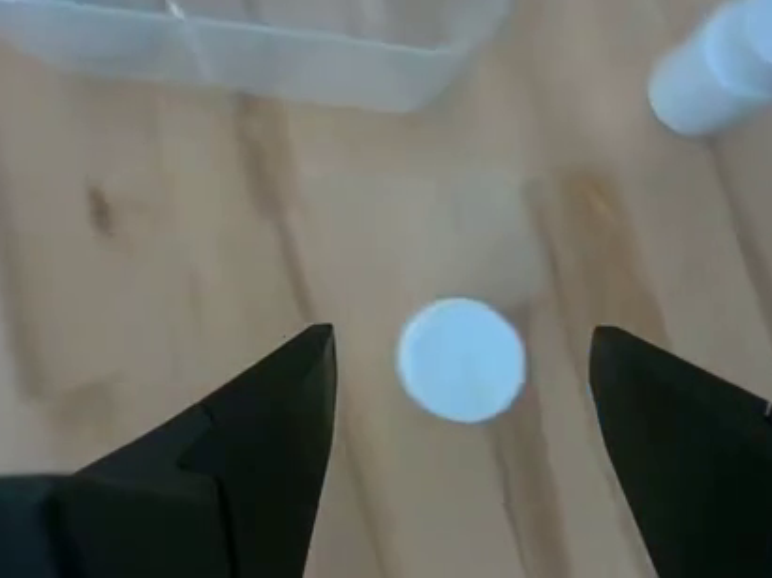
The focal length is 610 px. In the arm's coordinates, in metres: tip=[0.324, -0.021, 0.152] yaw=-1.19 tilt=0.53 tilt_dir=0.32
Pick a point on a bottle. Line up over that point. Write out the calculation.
Bottle: pixel (767, 42)
Spot straight below the gripper: (432, 357)
Offset right in the image ≈ 0.122 m
Offset up in the image ≈ 0.112 m
Image right, in the arm's axes = (cos(yaw), sin(yaw)) = (cos(-1.19), sin(-1.19)) = (0.372, -0.928)
Image up, in the arm's axes = (-sin(yaw), cos(yaw)) = (0.928, 0.372)
Move = offset right × image right + offset up × image up = 0.122 × (0.372, -0.928) + 0.112 × (0.928, 0.372) = (0.149, -0.072) m
Target = tip + move = (0.324, -0.021) + (0.149, -0.072) = (0.473, -0.093) m
Length of the move = √(0.149² + (-0.072)²) = 0.165 m
Lined up to begin with (within 0.02 m)? 0.165 ≥ 0.02, so no
